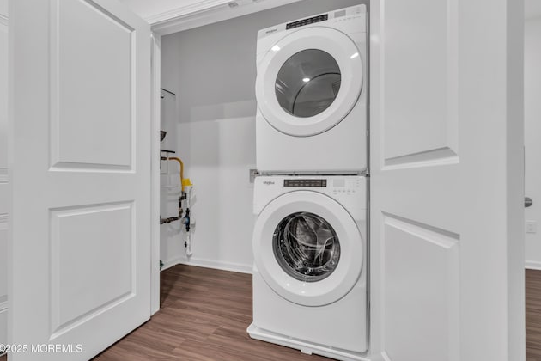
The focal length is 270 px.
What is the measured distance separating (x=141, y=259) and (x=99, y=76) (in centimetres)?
98

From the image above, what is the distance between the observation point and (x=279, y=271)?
54.4 inches

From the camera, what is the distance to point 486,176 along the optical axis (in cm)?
39

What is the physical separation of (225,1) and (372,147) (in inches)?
44.6

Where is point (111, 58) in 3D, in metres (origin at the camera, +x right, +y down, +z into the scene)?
(-0.79, -0.61, 1.34)

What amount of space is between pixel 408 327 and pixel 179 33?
2988 mm

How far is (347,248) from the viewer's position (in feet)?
4.04

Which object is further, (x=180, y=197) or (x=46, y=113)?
(x=180, y=197)

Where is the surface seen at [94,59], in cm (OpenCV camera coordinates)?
(-81, -56, 125)

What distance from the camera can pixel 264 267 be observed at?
1384 mm

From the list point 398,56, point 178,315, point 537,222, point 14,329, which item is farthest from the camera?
point 537,222

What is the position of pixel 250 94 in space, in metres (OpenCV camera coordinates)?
(-0.18, -0.77, 2.41)

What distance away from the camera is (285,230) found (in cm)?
147

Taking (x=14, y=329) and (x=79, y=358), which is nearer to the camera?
(x=14, y=329)

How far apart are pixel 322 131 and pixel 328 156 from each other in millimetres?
127

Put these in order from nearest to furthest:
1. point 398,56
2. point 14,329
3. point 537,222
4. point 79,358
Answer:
point 398,56
point 14,329
point 79,358
point 537,222

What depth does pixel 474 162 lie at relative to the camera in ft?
1.37

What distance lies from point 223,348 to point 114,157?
1110 mm

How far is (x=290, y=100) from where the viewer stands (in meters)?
1.48

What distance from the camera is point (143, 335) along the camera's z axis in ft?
4.79

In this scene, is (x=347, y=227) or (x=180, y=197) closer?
(x=347, y=227)

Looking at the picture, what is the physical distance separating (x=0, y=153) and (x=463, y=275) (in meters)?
1.89

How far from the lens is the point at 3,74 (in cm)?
134
